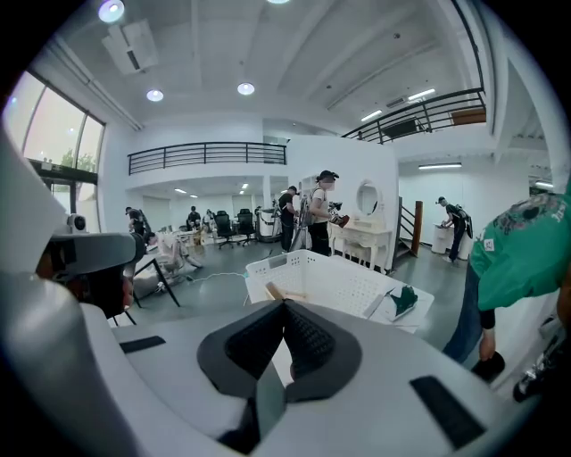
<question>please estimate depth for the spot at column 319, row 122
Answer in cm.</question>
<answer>Close to 460.4 centimetres.</answer>
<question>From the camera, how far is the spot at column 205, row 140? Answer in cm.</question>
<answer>About 353.7 centimetres.</answer>
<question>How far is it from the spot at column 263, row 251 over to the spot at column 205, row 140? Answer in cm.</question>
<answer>Looks like 405.6 centimetres.</answer>
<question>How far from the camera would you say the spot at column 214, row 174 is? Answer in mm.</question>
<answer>Around 3867 millimetres.</answer>
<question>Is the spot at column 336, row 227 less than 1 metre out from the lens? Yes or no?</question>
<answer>no</answer>
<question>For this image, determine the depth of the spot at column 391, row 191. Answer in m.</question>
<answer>Estimated at 1.751 metres.</answer>
